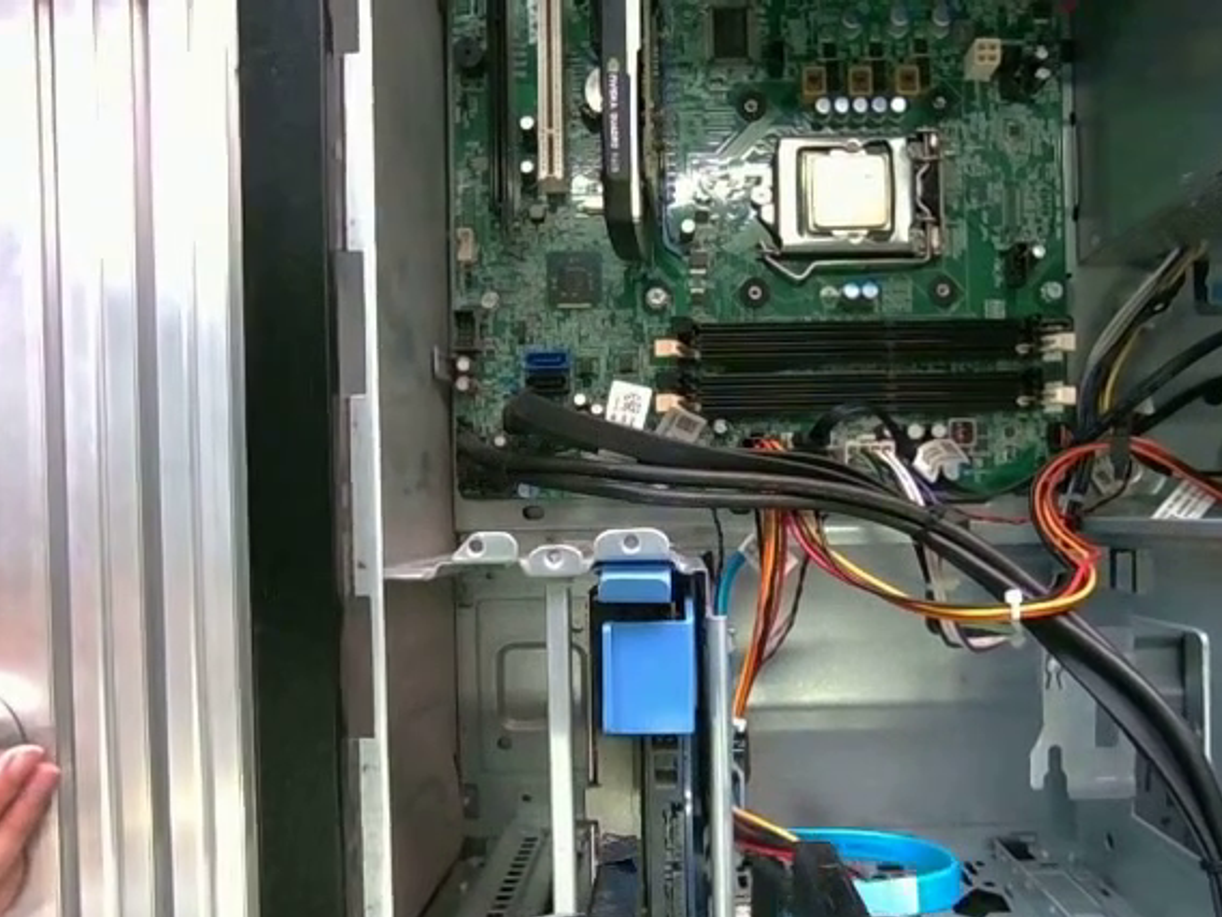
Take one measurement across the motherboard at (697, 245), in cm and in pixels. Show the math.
Actual size: about 24.3 cm
Opposite edges: (455, 245), (1066, 245)
Size in pixels = 1066 - 455 = 611 px
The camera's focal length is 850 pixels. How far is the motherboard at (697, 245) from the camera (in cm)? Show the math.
Depth = focal length * actual size / size in pixels = 850 * 24.3 / 611 = 33.8 cm
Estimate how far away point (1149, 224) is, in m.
0.30
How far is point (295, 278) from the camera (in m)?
0.18
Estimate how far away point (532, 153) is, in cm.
33.2
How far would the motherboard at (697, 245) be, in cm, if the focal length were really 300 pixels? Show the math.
Depth = focal length * actual size / size in pixels = 300 * 24.3 / 611 = 11.9 cm
